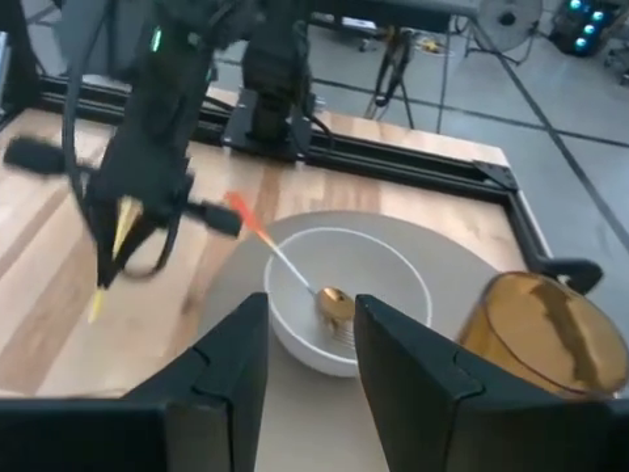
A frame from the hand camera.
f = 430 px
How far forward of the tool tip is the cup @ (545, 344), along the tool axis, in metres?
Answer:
About 0.125 m.
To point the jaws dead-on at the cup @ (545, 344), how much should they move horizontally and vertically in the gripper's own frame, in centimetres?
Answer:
The gripper should go 15.6 cm right and 9.7 cm down.
